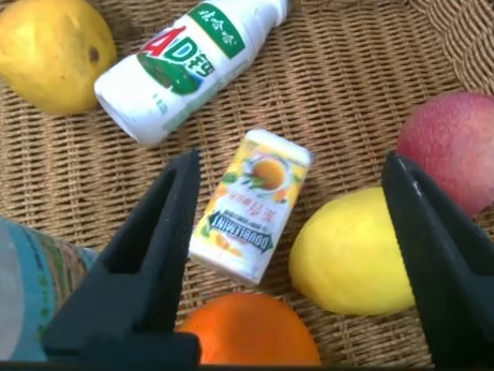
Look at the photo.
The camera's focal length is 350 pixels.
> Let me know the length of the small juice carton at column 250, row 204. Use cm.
Roughly 8.1 centimetres at its longest.
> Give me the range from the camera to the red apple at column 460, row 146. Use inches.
7.2 inches.
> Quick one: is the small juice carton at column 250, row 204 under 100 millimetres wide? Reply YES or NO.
YES
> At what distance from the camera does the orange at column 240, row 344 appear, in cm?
Close to 13.6 centimetres.
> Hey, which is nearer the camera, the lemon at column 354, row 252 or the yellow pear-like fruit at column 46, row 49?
The nearer one is the lemon.
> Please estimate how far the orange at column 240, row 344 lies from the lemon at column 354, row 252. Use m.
approx 0.066 metres
